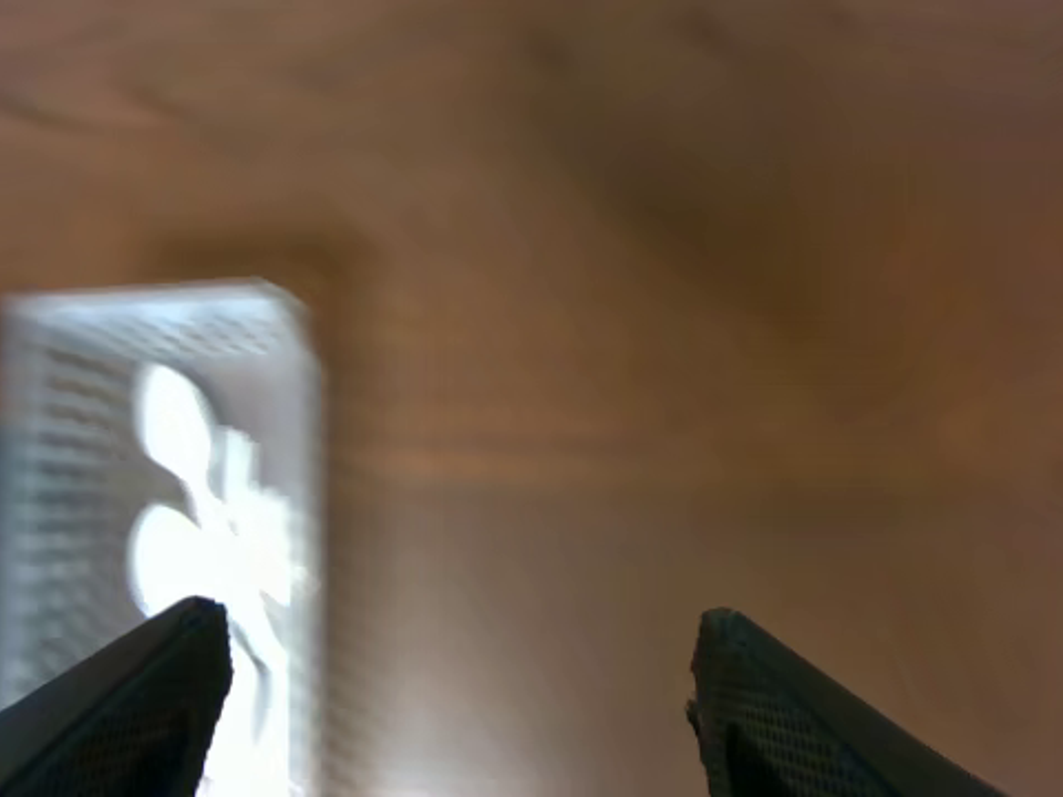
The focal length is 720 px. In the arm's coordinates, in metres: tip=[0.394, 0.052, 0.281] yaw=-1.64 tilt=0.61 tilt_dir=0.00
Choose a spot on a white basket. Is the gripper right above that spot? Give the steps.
White basket: at (220, 330)
Spot straight below the gripper: (486, 561)
Gap right in the image ≈ -0.129 m
Gap up in the image ≈ 0.111 m
Image right, in the arm's axes = (cos(yaw), sin(yaw)) = (cos(-1.64), sin(-1.64)) = (-0.069, -0.998)
Image up, in the arm's axes = (-sin(yaw), cos(yaw)) = (0.998, -0.069)
Move = gap right × image right + gap up × image up = -0.129 × (-0.069, -0.998) + 0.111 × (0.998, -0.069) = (0.120, 0.121) m
New position = tip + move = (0.394, 0.052) + (0.120, 0.121) = (0.514, 0.173) m
Distance to move = √(0.120² + 0.121²) = 0.170 m
Lined up (within 0.02 m)? 0.170 ≥ 0.02, so no
